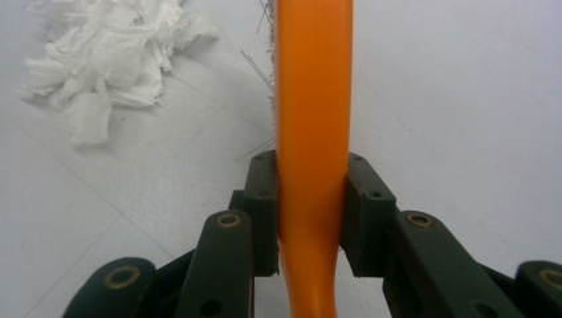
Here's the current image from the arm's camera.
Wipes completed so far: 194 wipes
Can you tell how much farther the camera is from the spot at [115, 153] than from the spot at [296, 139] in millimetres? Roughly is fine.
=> 97 millimeters.
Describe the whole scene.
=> A black gripper holds a long, smooth orange object upright in the frame, over a pale surface. Some crumpled white material lies at the upper left, and thin dark bristles or hairs show beside the orange object. Faint lines run across the surface.
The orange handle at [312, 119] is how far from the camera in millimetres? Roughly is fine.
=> 85 millimeters.
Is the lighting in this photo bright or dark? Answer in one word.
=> Bright
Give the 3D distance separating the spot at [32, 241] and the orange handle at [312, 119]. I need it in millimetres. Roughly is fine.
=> 176 millimeters.
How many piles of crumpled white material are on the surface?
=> There is one pile of crumpled white material.
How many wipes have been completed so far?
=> 194 wipes
